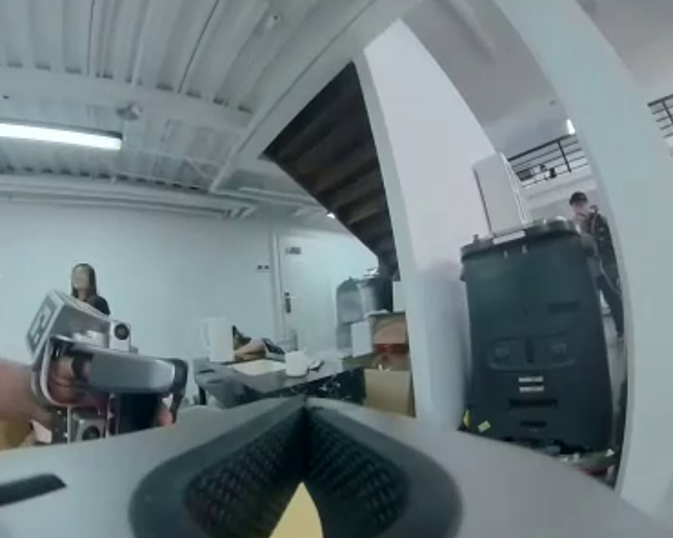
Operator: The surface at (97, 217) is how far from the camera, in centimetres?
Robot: 240 centimetres.
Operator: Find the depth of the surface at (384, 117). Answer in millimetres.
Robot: 1276 millimetres.
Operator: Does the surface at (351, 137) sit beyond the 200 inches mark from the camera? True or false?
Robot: False.
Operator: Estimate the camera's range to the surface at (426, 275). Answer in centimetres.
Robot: 120 centimetres.
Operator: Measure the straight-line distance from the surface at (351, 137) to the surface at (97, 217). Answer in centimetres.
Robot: 286 centimetres.
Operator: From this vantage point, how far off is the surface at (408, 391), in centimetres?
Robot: 113 centimetres.
